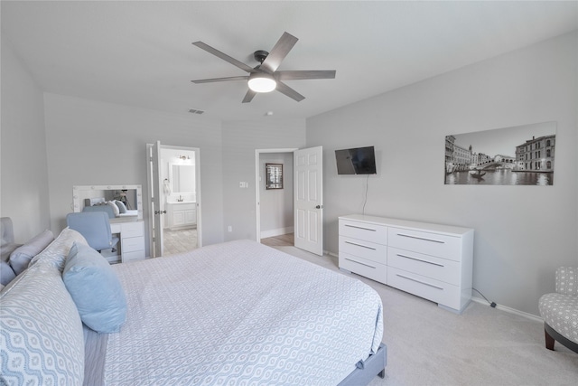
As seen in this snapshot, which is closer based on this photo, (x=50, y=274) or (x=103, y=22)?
(x=50, y=274)

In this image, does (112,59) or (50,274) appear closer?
(50,274)

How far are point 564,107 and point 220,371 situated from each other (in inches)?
128

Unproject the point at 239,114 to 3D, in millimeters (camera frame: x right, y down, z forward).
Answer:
(-886, -1414, 4281)

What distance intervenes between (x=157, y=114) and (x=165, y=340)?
3971 millimetres

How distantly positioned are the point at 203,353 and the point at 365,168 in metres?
3.13

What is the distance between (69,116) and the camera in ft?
11.2

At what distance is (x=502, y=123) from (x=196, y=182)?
447 centimetres

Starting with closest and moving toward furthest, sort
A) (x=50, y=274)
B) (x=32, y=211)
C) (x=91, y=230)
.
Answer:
(x=50, y=274) → (x=32, y=211) → (x=91, y=230)

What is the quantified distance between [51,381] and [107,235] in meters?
2.95

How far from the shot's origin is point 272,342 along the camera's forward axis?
1089mm

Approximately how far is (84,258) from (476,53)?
3.57m

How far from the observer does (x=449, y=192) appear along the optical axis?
2.80 metres

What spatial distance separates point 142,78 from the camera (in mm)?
2793

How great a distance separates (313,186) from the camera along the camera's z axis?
428cm

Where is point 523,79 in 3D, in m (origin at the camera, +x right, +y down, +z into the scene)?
(2.24, -1.09, 2.28)

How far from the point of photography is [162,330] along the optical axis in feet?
3.91

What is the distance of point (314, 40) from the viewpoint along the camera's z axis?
207 centimetres

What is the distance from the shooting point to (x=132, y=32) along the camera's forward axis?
1943 mm

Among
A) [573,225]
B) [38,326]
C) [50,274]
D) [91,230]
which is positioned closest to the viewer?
[38,326]

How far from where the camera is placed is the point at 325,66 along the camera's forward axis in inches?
100

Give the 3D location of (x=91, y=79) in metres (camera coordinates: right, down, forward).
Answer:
(-2.33, -1.34, 2.81)

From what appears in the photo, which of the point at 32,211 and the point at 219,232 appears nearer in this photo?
the point at 32,211
